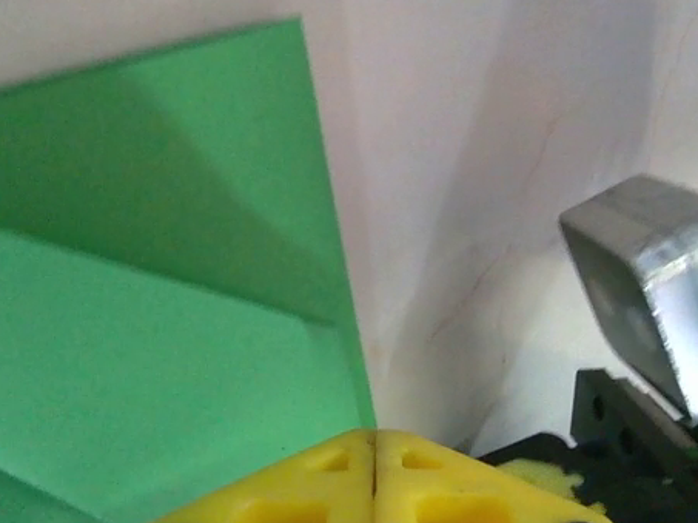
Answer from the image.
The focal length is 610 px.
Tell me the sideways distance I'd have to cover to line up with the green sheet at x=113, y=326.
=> Roughly 4.0 cm left.
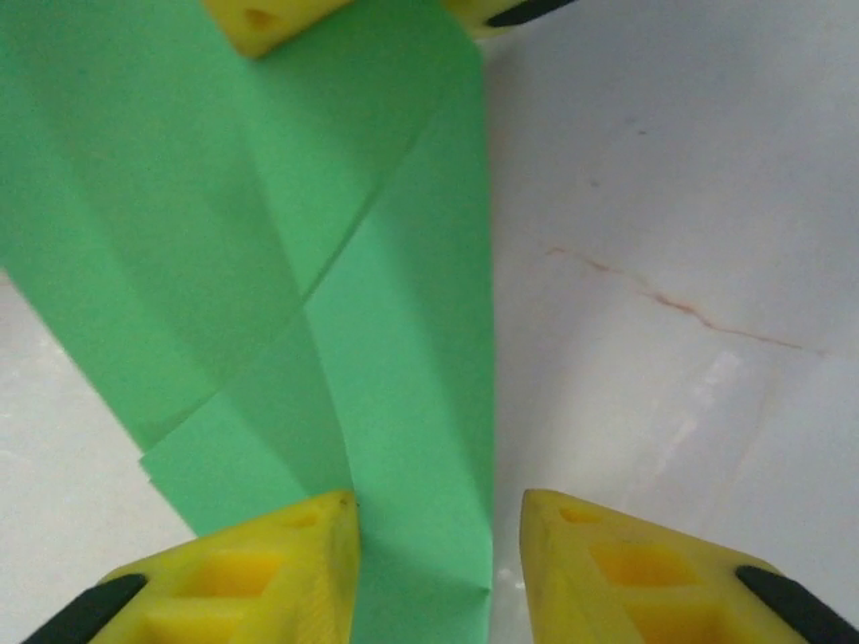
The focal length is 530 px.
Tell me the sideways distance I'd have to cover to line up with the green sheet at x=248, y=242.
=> Roughly 3.9 cm left.
